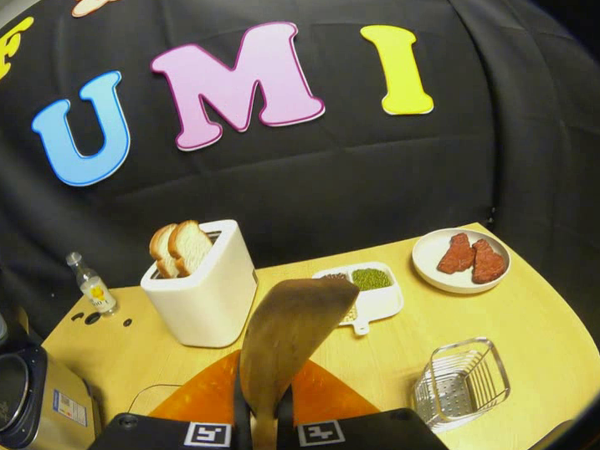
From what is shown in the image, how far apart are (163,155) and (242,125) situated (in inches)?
8.09

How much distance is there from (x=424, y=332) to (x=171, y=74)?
77.7 centimetres

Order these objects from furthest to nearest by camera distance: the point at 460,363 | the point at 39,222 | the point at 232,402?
the point at 39,222 > the point at 460,363 > the point at 232,402

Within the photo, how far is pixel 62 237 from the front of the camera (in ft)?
1.879

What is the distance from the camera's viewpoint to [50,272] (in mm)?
603

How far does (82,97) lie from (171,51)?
272 millimetres

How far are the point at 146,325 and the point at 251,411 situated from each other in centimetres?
52.7

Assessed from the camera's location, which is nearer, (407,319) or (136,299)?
(407,319)

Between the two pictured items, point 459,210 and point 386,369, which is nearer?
point 386,369

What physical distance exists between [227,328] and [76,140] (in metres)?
0.650

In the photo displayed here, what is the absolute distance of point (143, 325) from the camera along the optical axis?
0.473 metres

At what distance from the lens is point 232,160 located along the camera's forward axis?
1.983 ft

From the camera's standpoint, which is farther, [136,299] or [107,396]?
[136,299]

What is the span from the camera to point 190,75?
1.630 ft

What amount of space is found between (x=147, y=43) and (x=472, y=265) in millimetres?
923

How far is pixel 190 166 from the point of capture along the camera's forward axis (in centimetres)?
59.1

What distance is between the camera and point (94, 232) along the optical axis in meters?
0.595

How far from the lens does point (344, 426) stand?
0.063 m

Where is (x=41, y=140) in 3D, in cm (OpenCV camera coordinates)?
(-71.0, -29.1, 44.6)

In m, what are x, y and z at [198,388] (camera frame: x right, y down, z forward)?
(-0.039, 0.077, 0.085)

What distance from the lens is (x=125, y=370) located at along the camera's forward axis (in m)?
0.344

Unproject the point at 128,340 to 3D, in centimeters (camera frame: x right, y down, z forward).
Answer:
(-35.1, 27.7, 43.0)

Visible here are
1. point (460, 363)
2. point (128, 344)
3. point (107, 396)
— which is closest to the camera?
point (460, 363)
